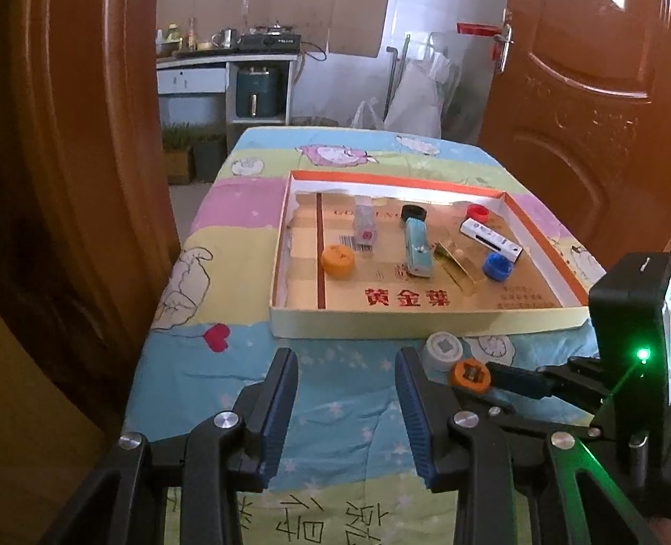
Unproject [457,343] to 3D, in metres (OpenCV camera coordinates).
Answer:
(0.092, 0.054, 0.234)

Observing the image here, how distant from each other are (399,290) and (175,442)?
238 mm

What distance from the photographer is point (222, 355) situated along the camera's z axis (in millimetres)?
219

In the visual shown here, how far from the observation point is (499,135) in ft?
3.147

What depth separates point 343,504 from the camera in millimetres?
151

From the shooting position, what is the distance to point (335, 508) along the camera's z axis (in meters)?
0.149

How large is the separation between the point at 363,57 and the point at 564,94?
1.532 meters

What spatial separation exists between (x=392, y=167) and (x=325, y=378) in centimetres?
39.0

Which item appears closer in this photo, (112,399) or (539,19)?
(112,399)

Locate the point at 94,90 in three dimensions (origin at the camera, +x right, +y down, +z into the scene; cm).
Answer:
(-14.7, -10.9, 13.6)

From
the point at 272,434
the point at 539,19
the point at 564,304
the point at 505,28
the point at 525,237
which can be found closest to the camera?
the point at 272,434

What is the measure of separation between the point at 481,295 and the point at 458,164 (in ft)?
1.239

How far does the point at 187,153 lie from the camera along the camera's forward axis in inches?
65.42

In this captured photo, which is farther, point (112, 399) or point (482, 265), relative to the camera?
point (482, 265)

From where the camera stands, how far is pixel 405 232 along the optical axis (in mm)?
340

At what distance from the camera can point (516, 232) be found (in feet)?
1.260

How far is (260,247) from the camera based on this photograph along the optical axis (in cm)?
31.6

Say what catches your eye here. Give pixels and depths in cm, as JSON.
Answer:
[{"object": "tray", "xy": [406, 323], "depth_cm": 23.4}, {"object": "white cap", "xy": [443, 348], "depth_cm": 23.1}, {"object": "orange cap", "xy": [470, 373], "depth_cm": 21.4}]
